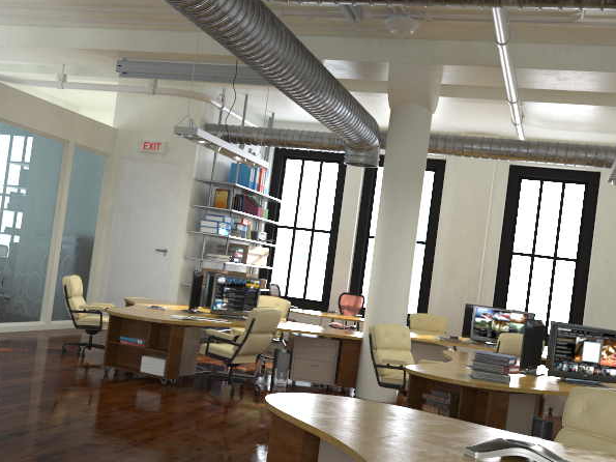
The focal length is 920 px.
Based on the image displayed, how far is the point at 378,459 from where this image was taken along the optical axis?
3967 mm

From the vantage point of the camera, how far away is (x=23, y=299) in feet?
44.6

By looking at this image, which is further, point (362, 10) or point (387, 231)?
point (387, 231)

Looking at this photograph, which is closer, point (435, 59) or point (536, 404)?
point (536, 404)

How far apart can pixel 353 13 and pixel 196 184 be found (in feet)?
21.0

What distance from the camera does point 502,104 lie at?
14.0 metres

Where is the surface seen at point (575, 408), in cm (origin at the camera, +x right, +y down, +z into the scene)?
(159, 107, 578)

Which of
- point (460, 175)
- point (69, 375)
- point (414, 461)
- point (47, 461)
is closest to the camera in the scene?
point (414, 461)

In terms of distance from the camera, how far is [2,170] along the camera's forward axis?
12670 mm

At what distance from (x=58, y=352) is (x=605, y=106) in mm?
8250

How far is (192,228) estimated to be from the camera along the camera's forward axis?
1567cm

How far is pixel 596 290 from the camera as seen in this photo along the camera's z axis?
17330mm

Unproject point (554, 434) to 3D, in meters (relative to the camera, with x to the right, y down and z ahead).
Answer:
(2.77, 2.31, 10.87)

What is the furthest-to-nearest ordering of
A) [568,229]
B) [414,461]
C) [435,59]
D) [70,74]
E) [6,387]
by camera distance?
[568,229] > [70,74] > [435,59] > [6,387] > [414,461]

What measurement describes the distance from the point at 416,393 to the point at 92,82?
10.5 metres

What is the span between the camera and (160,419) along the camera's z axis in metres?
8.12

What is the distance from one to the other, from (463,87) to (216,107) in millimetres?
4122

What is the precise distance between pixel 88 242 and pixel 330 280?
5378mm

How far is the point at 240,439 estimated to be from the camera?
25.4 ft

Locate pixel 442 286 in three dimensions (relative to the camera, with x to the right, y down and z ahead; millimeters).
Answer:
(2527, 1059, 17996)

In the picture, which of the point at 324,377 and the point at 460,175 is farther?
the point at 460,175

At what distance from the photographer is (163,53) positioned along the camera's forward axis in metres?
12.3

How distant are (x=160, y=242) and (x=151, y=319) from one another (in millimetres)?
5670
